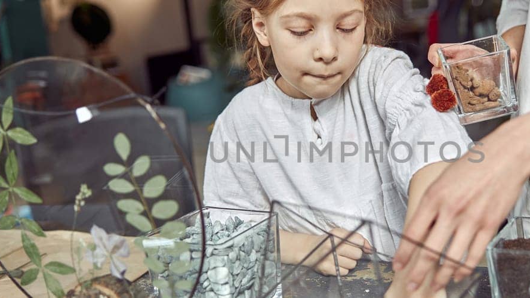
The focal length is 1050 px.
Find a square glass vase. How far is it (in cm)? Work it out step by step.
Pixel: (480, 78)
Edge pixels: (467, 41), (493, 118)
Size in the image = sqrt((493 - 467)^2 + (118 - 41)^2) = 81 px
Real size ≈ 9.5 cm
Distance = focal length * real size / size in the image = 1050 * 9.5 / 81 = 123.1 cm
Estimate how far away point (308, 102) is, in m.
1.29
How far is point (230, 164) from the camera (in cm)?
135.6
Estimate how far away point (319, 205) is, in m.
1.29
